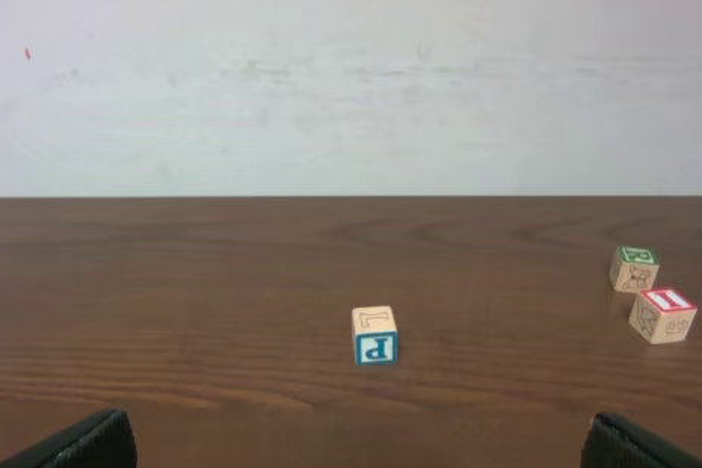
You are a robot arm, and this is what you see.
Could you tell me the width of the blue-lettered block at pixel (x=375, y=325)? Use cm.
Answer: 3.1
